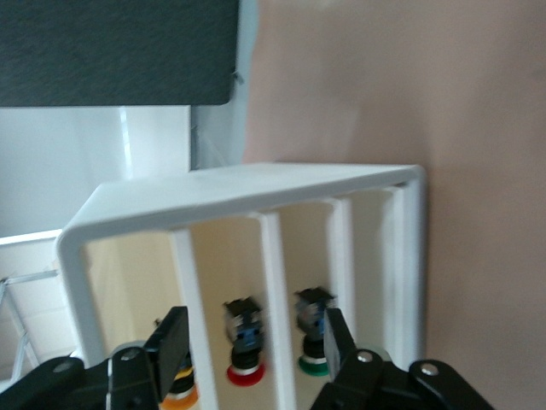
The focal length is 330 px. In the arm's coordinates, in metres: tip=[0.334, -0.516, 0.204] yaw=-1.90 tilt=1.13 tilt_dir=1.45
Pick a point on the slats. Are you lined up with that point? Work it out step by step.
Slats: at (274, 282)
Spot straight below the gripper: (506, 253)
Error right in the image ≈ -0.085 m
Error up in the image ≈ -0.025 m
Image right, in the arm's axes = (cos(yaw), sin(yaw)) = (cos(-1.90), sin(-1.90)) = (-0.323, -0.946)
Image up, in the arm's axes = (-sin(yaw), cos(yaw)) = (0.946, -0.323)
Move = error right × image right + error up × image up = -0.085 × (-0.323, -0.946) + (-0.025) × (0.946, -0.323) = (0.004, 0.088) m
New position = tip + move = (0.334, -0.516) + (0.004, 0.088) = (0.338, -0.428) m
Length of the move = √(0.004² + 0.088²) = 0.088 m
Lined up (within 0.02 m)? 0.088 ≥ 0.02, so no
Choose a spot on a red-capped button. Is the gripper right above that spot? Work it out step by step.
Red-capped button: at (242, 372)
Spot straight below the gripper: (506, 253)
Error right in the image ≈ -0.125 m
Error up in the image ≈ -0.139 m
Image right, in the arm's axes = (cos(yaw), sin(yaw)) = (cos(-1.90), sin(-1.90)) = (-0.323, -0.946)
Image up, in the arm's axes = (-sin(yaw), cos(yaw)) = (0.946, -0.323)
Move = error right × image right + error up × image up = -0.125 × (-0.323, -0.946) + (-0.139) × (0.946, -0.323) = (-0.091, 0.163) m
New position = tip + move = (0.334, -0.516) + (-0.091, 0.163) = (0.243, -0.353) m
Length of the move = √((-0.091)² + 0.163²) = 0.187 m
Lined up (within 0.02 m)? 0.187 ≥ 0.02, so no
